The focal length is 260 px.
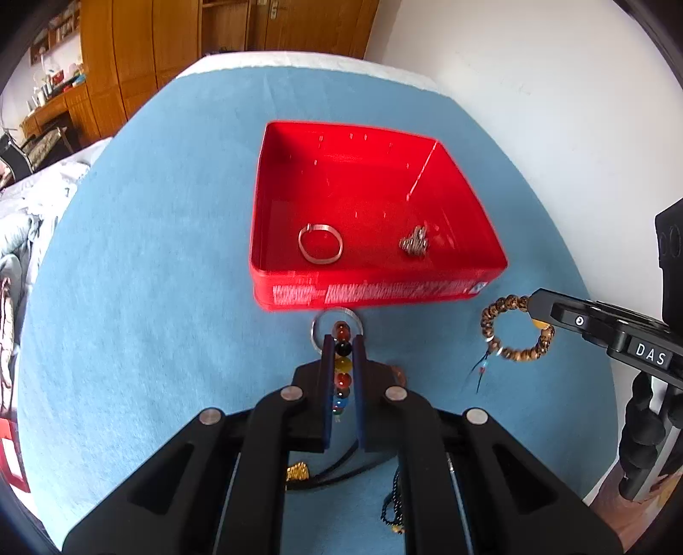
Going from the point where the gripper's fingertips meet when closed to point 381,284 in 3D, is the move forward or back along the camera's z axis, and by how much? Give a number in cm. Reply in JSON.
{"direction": "forward", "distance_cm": 8.2}

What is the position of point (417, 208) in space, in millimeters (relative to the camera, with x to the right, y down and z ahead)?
(103, -99, 341)

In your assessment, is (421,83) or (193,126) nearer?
(193,126)

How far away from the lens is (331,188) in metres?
0.327

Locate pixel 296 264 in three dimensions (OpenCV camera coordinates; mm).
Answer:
(-47, -16, 261)

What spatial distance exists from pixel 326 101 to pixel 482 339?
0.537m

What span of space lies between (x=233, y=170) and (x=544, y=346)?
397mm

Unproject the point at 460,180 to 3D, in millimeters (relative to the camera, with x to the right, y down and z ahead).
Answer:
(154, -132, 302)

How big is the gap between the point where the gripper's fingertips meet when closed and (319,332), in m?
0.106

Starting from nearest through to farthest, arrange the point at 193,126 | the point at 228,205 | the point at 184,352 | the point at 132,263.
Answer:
the point at 184,352 → the point at 132,263 → the point at 228,205 → the point at 193,126

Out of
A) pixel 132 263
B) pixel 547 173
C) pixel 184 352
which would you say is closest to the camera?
pixel 184 352

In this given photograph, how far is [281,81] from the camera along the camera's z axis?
51.3 centimetres

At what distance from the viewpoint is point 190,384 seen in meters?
0.185

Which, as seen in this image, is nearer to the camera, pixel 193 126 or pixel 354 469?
pixel 354 469

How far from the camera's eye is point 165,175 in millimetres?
293

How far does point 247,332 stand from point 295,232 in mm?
121

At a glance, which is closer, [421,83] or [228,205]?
[228,205]

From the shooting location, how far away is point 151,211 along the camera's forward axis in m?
0.259

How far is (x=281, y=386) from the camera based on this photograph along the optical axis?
0.203 m

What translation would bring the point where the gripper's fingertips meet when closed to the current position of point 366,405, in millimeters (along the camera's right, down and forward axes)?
(8, 4, -55)

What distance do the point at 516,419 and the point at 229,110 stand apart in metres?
0.671

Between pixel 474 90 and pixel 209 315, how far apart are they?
106.1 cm

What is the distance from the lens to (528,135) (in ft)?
1.713

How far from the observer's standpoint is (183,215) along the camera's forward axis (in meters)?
0.265

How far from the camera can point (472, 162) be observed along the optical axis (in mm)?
468

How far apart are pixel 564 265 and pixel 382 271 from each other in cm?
44.2

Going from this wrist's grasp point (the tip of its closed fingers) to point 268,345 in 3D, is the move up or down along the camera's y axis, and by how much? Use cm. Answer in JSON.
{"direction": "down", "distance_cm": 2.2}
